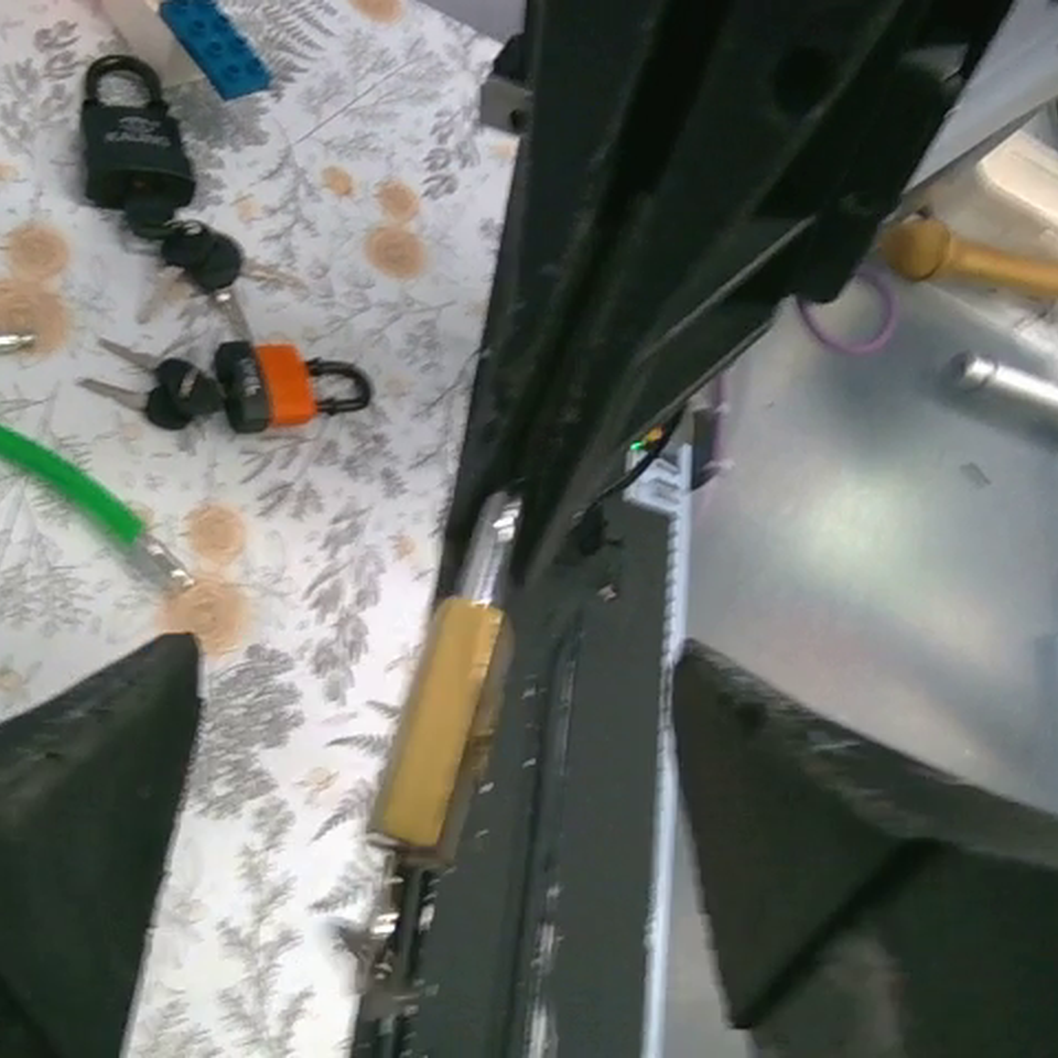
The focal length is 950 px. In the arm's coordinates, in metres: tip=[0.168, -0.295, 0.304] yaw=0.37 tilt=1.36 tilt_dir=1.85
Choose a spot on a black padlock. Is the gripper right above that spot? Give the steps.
Black padlock: at (142, 177)
Where the gripper would land: (427, 658)
Error right in the picture ≈ -0.058 m
Error up in the picture ≈ 0.338 m
Picture right, in the arm's axes = (cos(yaw), sin(yaw)) = (cos(0.37), sin(0.37)) = (0.932, 0.362)
Picture up, in the arm's axes = (-sin(yaw), cos(yaw)) = (-0.362, 0.932)
Move = error right × picture right + error up × picture up = -0.058 × (0.932, 0.362) + 0.338 × (-0.362, 0.932) = (-0.176, 0.294) m
Goal = tip + move = (0.168, -0.295) + (-0.176, 0.294) = (-0.008, -0.001) m
Length of the move = √((-0.176)² + 0.294²) = 0.343 m
Lined up (within 0.02 m)? 0.343 ≥ 0.02, so no
